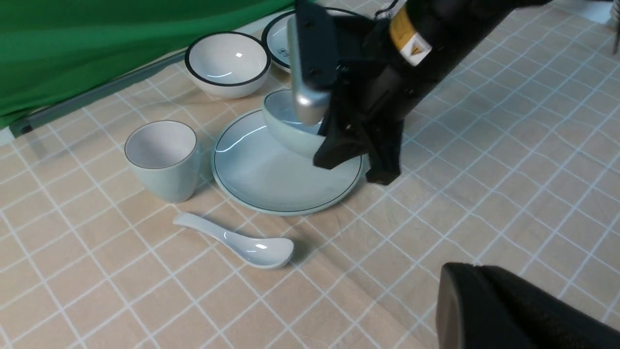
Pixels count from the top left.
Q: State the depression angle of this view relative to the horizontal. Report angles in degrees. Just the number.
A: 49
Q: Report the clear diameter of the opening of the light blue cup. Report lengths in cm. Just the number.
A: 6.6
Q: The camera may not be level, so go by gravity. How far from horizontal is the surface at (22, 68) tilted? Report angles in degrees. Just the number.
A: 90
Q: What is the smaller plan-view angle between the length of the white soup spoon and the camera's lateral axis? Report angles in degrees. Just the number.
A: 18
